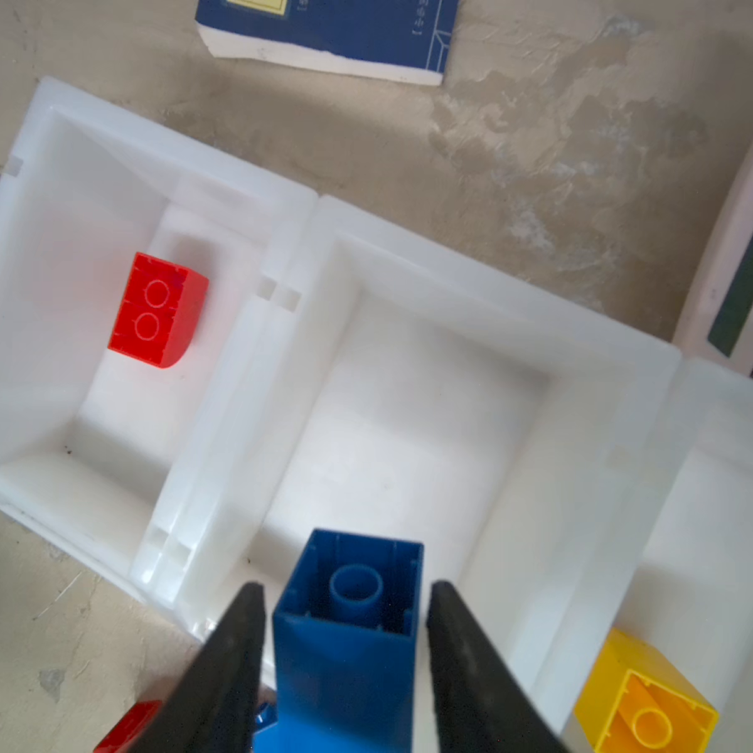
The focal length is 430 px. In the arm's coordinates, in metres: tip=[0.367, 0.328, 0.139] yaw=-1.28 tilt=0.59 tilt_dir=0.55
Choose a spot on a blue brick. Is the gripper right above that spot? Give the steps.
Blue brick: at (348, 626)
Going straight down, the gripper lands at: (342, 613)
Offset right in the image ≈ 0.002 m
Offset up in the image ≈ 0.000 m
Image right, in the arm's axes = (cos(yaw), sin(yaw)) = (cos(-1.28), sin(-1.28)) = (0.287, -0.958)
Image up, in the arm's axes = (-sin(yaw), cos(yaw)) = (0.958, 0.287)
Move = offset right × image right + offset up × image up = 0.002 × (0.287, -0.958) + 0.000 × (0.958, 0.287) = (0.001, -0.002) m
Goal = tip + move = (0.367, 0.328) + (0.001, -0.002) = (0.368, 0.326) m
Length of the move = √(0.001² + (-0.002)²) = 0.002 m
Lined up (within 0.02 m)? 0.002 < 0.02, so yes
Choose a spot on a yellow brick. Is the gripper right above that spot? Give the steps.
Yellow brick: at (644, 697)
Going straight down, the gripper lands at: (342, 613)
Offset right in the image ≈ 0.098 m
Offset up in the image ≈ -0.054 m
Image right, in the arm's axes = (cos(yaw), sin(yaw)) = (cos(-1.28), sin(-1.28)) = (0.287, -0.958)
Image up, in the arm's axes = (-sin(yaw), cos(yaw)) = (0.958, 0.287)
Move = offset right × image right + offset up × image up = 0.098 × (0.287, -0.958) + (-0.054) × (0.958, 0.287) = (-0.024, -0.109) m
Goal = tip + move = (0.367, 0.328) + (-0.024, -0.109) = (0.343, 0.219) m
Length of the move = √((-0.024)² + (-0.109)²) = 0.112 m
Lined up (within 0.02 m)? 0.112 ≥ 0.02, so no
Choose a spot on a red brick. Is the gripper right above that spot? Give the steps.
Red brick: at (157, 311)
Going straight down, the gripper lands at: (342, 613)
Offset right in the image ≈ -0.108 m
Offset up in the image ≈ 0.089 m
Image right, in the arm's axes = (cos(yaw), sin(yaw)) = (cos(-1.28), sin(-1.28)) = (0.287, -0.958)
Image up, in the arm's axes = (-sin(yaw), cos(yaw)) = (0.958, 0.287)
Move = offset right × image right + offset up × image up = -0.108 × (0.287, -0.958) + 0.089 × (0.958, 0.287) = (0.054, 0.129) m
Goal = tip + move = (0.367, 0.328) + (0.054, 0.129) = (0.421, 0.457) m
Length of the move = √(0.054² + 0.129²) = 0.140 m
Lined up (within 0.02 m)? 0.140 ≥ 0.02, so no
